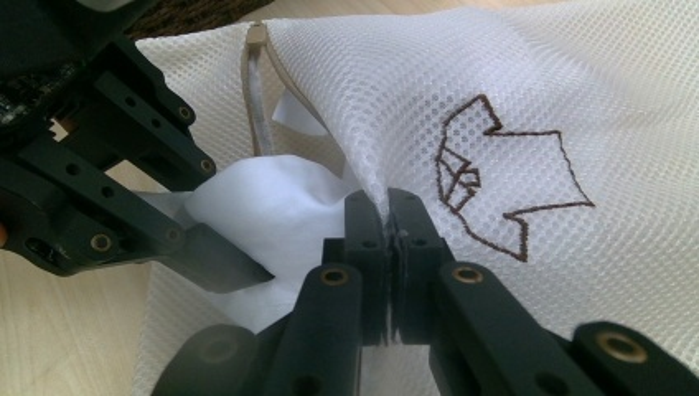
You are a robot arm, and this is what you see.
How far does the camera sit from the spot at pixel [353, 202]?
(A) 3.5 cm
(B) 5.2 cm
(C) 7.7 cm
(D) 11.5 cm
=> (D) 11.5 cm
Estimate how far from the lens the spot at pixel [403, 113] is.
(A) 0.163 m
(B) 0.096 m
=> (A) 0.163 m
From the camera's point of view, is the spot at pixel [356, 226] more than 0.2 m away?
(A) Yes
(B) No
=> (B) No
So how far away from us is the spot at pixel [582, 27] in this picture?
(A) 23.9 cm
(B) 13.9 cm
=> (A) 23.9 cm
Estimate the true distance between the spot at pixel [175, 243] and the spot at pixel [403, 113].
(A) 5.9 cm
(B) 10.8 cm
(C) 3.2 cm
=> (B) 10.8 cm
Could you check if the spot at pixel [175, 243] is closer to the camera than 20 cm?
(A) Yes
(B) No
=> (A) Yes
